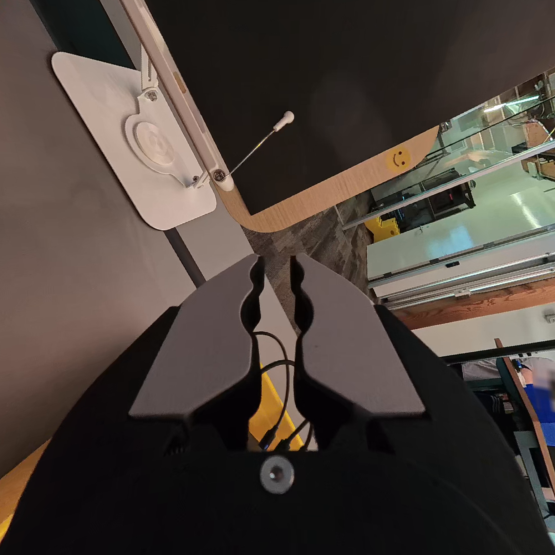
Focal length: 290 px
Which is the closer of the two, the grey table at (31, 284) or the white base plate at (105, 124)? The grey table, by the look of it.
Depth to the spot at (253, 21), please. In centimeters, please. I'd estimate 26.1 centimeters.
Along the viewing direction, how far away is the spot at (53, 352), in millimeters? 252 millimeters.
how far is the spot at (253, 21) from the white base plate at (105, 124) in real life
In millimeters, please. It's about 215 millimeters.
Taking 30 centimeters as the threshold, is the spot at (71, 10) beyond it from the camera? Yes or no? yes
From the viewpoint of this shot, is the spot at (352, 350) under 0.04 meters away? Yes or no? no
